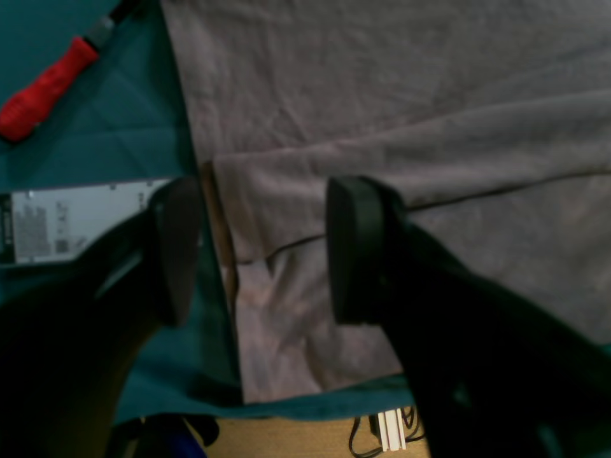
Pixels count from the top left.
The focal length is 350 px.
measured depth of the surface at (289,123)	217 mm
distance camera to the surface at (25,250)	198 mm
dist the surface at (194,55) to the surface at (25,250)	162 mm
